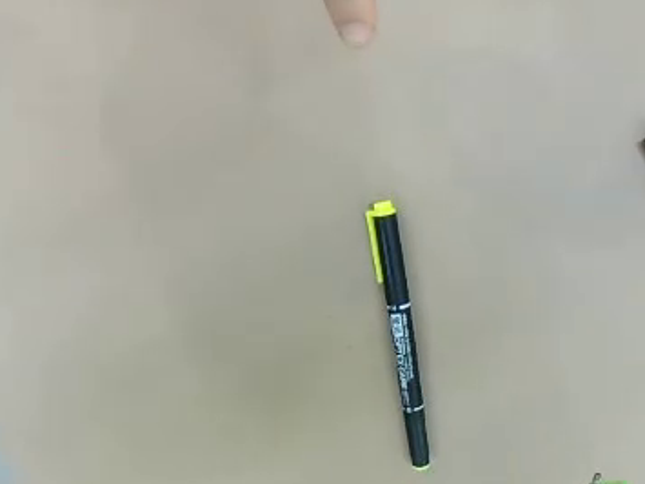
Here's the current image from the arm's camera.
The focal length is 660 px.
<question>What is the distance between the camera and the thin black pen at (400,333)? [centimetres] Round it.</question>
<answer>30 centimetres, roughly.</answer>
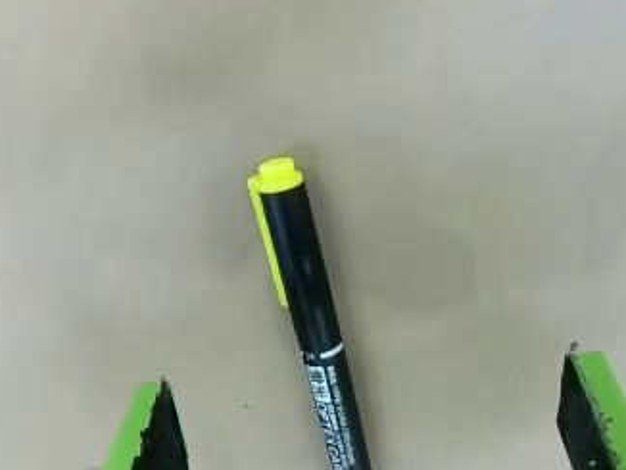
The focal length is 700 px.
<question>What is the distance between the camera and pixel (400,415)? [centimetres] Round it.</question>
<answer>18 centimetres, roughly.</answer>
